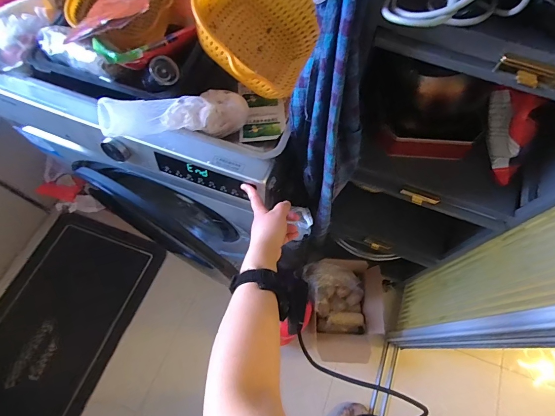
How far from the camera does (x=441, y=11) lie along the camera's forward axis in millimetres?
315

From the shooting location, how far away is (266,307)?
1.307ft

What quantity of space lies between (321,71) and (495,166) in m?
0.46

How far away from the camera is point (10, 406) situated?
133.3 centimetres

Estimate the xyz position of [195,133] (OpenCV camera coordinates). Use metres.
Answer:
(-0.132, -0.122, 0.542)

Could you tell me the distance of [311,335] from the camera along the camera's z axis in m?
1.22

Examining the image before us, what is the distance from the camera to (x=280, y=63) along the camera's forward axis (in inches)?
25.19

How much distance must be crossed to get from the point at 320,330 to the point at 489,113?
3.100ft

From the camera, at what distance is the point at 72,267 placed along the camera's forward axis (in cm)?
169.4

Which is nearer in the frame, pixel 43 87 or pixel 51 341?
pixel 43 87

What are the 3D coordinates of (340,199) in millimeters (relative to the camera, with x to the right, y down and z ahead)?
(197, -27, 981)

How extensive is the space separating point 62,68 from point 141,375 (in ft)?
4.33

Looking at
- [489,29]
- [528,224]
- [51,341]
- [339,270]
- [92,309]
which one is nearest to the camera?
[489,29]

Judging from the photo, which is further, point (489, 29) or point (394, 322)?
point (394, 322)

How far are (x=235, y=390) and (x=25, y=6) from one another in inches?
29.21

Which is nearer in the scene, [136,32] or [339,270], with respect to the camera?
[136,32]

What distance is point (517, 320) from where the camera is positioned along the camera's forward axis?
0.54m

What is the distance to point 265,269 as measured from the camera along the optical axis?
1.472 feet

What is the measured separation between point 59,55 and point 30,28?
0.07 metres

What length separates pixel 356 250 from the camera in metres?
1.03

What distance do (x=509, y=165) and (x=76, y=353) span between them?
6.558 feet

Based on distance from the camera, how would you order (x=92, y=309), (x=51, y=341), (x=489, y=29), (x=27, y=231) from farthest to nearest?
(x=92, y=309) > (x=27, y=231) > (x=51, y=341) > (x=489, y=29)

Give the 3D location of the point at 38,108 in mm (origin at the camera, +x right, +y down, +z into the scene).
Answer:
(-451, -189, 649)
